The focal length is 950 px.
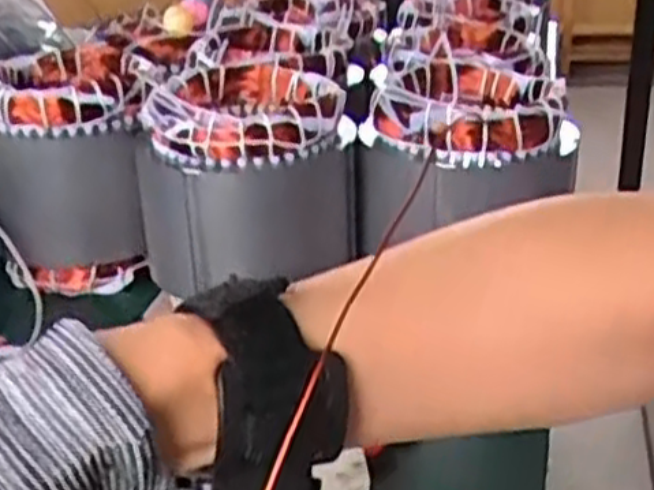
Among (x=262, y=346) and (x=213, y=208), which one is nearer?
(x=262, y=346)

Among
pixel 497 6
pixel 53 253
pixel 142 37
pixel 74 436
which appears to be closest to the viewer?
pixel 74 436

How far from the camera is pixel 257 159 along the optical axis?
615 millimetres

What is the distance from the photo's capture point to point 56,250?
0.728 meters

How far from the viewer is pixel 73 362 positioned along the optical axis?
22.8 centimetres

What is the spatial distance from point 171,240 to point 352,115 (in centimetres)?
17.0

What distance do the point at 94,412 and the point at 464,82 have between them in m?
0.542

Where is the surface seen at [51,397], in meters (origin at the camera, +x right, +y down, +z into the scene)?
(-0.064, 0.035, 0.225)

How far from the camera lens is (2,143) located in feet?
2.247

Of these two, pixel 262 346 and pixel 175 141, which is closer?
pixel 262 346

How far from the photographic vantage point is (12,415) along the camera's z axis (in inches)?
8.74

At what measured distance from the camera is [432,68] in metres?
0.675

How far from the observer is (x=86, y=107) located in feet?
2.209

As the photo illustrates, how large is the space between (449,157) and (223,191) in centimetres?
14.8

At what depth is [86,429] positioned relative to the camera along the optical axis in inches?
8.82

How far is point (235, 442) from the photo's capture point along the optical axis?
24.6cm

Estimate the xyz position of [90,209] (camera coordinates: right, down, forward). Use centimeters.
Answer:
(-17.6, -2.7, 72.3)

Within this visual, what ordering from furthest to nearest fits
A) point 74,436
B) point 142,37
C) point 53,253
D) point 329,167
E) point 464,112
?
point 142,37 → point 53,253 → point 329,167 → point 464,112 → point 74,436

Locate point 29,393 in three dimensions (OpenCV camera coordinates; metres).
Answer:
(-0.069, 0.034, 0.225)

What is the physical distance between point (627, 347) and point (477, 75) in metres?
0.435

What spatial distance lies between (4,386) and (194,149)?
0.402m

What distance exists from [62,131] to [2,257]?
117 millimetres
